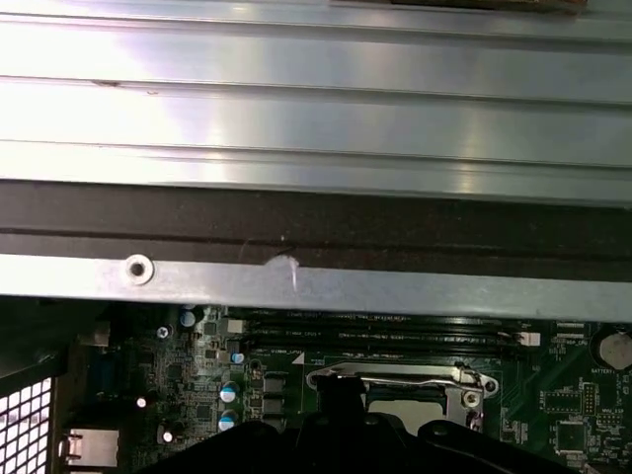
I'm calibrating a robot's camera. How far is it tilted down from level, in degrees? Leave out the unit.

90

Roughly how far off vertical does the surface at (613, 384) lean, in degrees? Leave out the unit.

86

